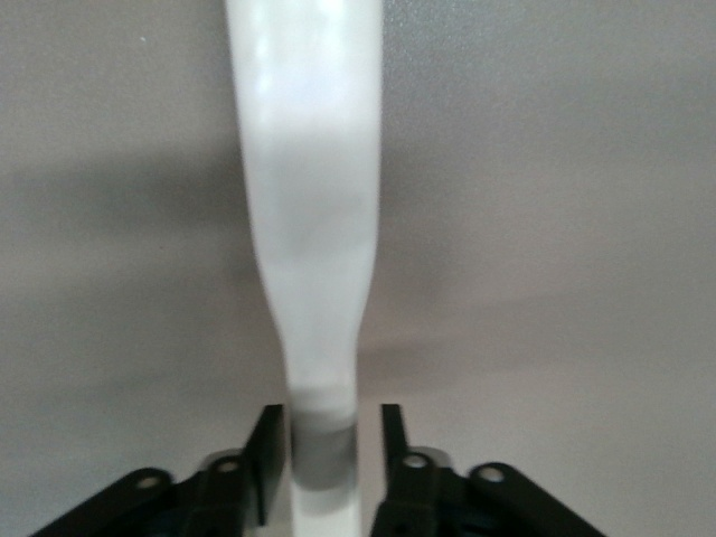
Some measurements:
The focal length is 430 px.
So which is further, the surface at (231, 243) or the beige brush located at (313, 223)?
Comparing how far the surface at (231, 243) and the beige brush located at (313, 223) are from the camera, the farther is the surface at (231, 243).
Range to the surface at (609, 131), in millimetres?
In this image, the depth of the surface at (609, 131) is roughly 168mm.
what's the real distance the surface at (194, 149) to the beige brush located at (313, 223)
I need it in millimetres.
Going straight from the surface at (194, 149) to the beige brush located at (313, 223) covers 71mm.
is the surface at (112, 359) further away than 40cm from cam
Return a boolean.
false
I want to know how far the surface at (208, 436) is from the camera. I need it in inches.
From the lens, the surface at (208, 436) is about 8.3in away.
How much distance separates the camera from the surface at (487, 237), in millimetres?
The distance between the lens and the surface at (487, 237) is 181mm.
